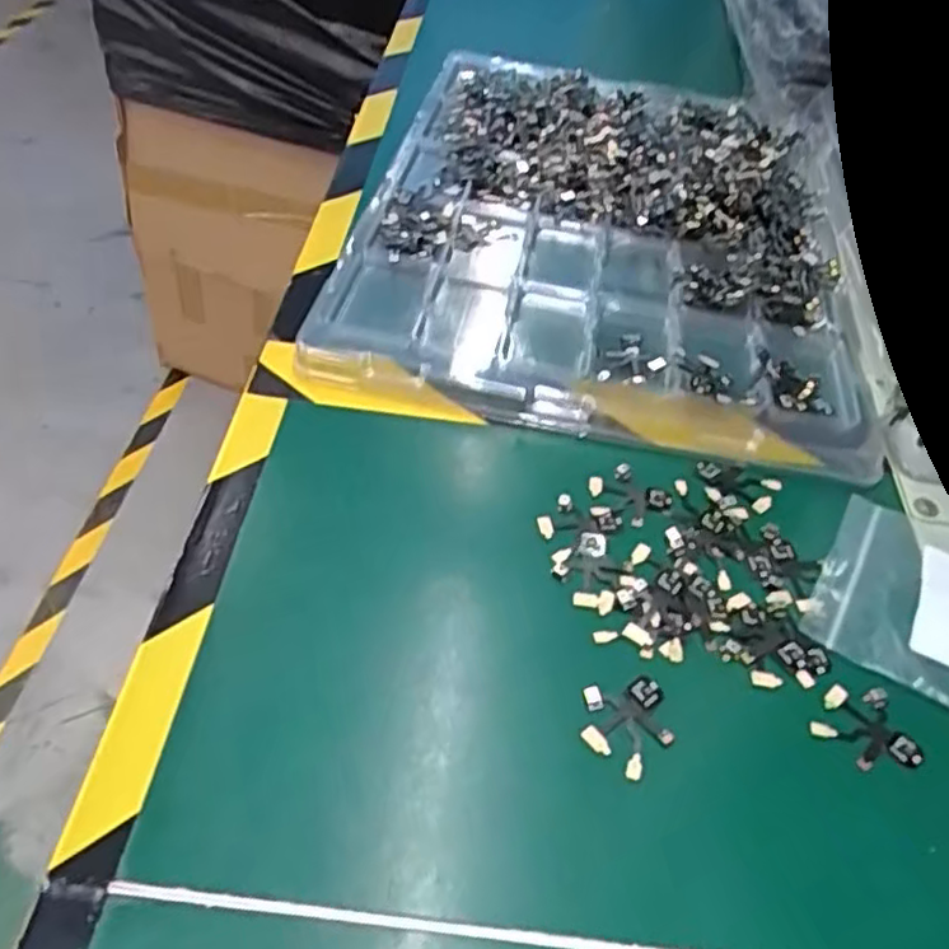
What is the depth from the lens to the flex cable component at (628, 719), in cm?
29.2
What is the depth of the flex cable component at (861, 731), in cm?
30.0
